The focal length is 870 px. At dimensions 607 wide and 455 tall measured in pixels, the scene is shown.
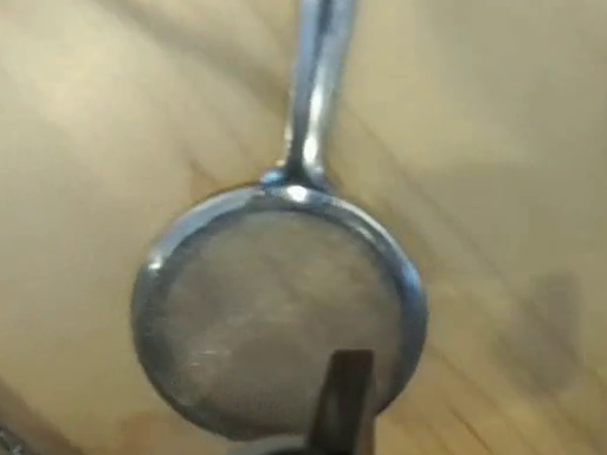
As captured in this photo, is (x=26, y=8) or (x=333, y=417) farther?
(x=26, y=8)

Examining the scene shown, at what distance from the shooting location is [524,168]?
22.2 centimetres

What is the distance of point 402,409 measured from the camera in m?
0.243

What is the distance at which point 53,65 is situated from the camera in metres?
0.221

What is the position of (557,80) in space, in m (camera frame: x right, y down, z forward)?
(0.064, -0.037, 0.216)

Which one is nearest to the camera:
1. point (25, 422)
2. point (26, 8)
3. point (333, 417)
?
point (333, 417)

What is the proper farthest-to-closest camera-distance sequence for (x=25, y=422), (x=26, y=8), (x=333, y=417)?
(x=25, y=422)
(x=26, y=8)
(x=333, y=417)

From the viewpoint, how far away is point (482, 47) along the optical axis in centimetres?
21.4

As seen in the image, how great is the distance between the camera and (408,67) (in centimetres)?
21.6

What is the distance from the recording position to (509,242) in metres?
0.228

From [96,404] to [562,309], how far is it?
131mm

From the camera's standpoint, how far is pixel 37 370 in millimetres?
243

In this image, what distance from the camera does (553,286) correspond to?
0.758ft

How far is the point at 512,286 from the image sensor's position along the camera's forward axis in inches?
9.11

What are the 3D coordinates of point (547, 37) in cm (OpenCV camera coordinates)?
(6.1, -4.8, 21.3)

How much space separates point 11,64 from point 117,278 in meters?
0.057

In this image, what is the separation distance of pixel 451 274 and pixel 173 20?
0.094m

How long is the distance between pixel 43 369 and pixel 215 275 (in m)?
0.054

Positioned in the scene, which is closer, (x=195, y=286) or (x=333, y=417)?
(x=333, y=417)

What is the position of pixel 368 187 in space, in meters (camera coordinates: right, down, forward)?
(0.017, -0.010, 0.225)

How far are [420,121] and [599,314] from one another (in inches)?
2.94

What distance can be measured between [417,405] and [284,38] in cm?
10.6

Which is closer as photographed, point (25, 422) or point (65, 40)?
point (65, 40)
